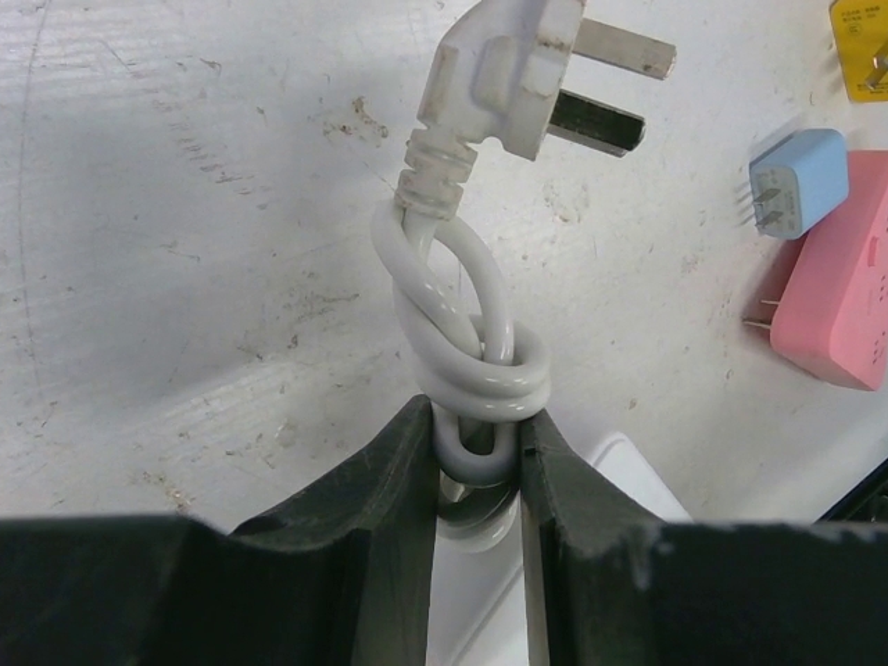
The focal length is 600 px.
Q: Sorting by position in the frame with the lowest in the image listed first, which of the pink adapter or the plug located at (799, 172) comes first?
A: the pink adapter
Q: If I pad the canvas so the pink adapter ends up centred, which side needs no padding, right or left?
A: left
